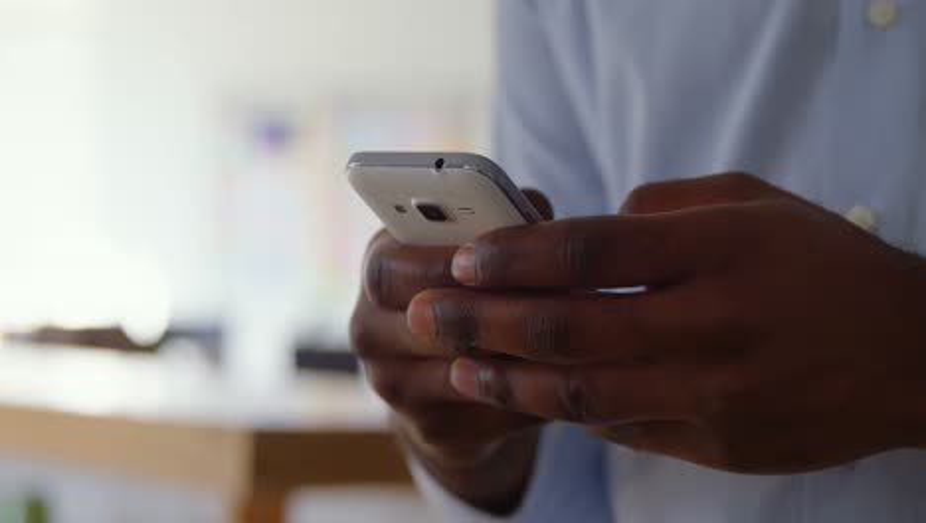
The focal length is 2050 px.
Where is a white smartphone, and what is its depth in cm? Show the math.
Location: (438, 195)
Edge pixels: (349, 179), (541, 216)
Size in pixels = √((541 − 349)² + (216 − 179)²) = 196 px
True size ≈ 6.8 cm
Depth = focal length × true size ÷ size in pixels = 2050 × 6.8 ÷ 196 = 71.1 cm
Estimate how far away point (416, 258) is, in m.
0.718
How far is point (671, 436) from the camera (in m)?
0.681
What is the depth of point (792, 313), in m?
0.628
